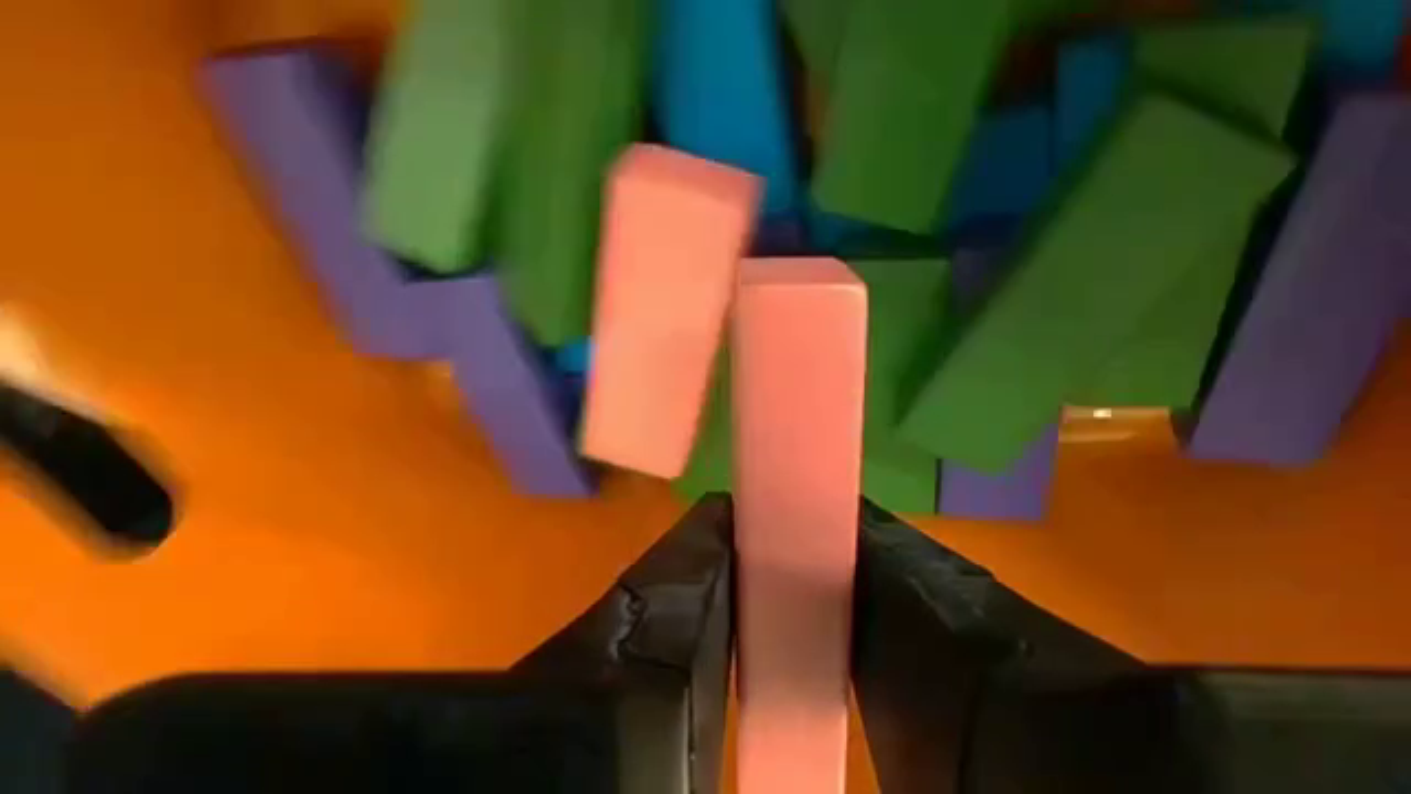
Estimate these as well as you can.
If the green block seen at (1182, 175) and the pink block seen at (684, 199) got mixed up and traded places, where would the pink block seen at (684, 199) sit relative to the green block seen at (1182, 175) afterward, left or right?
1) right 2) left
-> 1)
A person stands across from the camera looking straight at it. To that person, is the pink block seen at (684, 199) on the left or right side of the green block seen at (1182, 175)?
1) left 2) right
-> 2)
